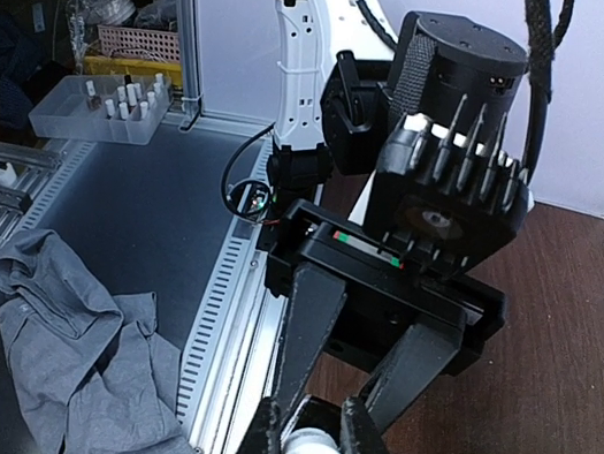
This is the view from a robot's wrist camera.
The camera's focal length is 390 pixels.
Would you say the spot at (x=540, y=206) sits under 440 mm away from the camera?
No
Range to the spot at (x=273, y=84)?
707 mm
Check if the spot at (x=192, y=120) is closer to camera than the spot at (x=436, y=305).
No
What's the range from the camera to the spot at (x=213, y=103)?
758 mm
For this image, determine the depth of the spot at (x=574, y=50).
519 mm
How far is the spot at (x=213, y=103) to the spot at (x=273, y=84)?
138 mm
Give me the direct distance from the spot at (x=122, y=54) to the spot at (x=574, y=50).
943 mm
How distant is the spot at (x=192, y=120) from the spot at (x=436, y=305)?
716 mm
